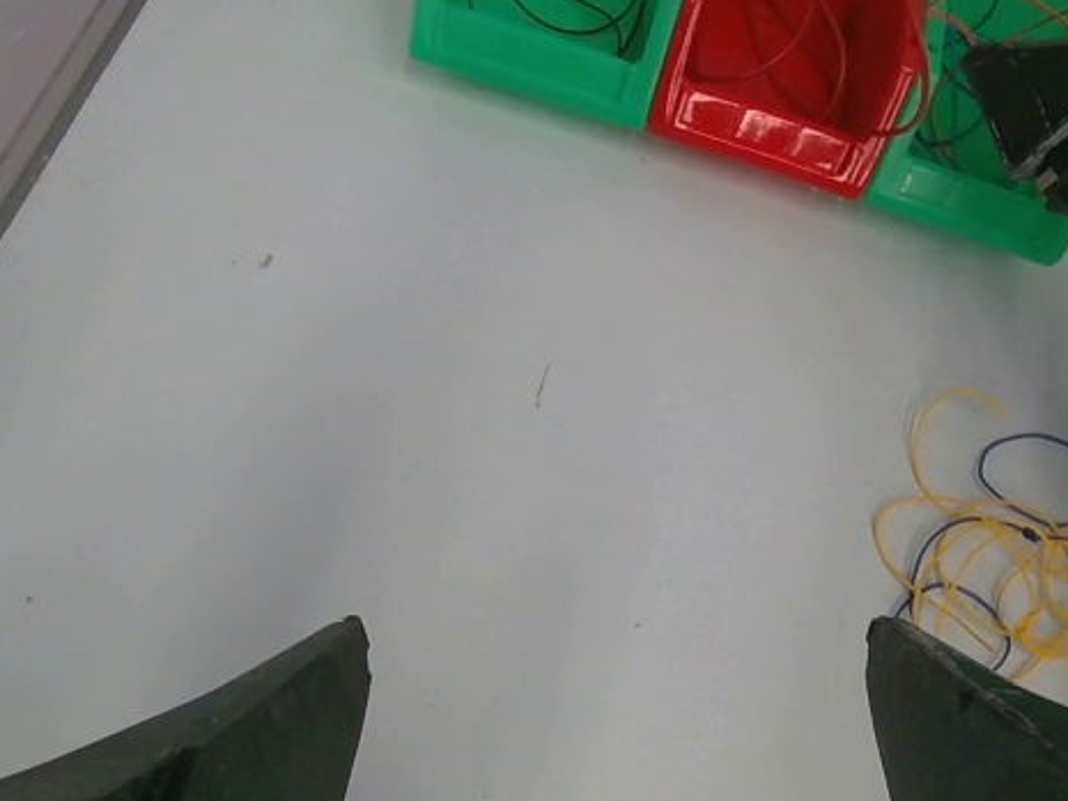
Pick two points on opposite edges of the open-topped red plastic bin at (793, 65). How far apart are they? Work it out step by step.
Actual size: about 12.1 cm
Edge pixels: (678, 26), (910, 92)
Size in the image = sqrt((910 - 678)^2 + (92 - 26)^2) = 241 px
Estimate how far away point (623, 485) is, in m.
0.43
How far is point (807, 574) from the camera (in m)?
0.44
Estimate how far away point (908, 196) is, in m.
0.48
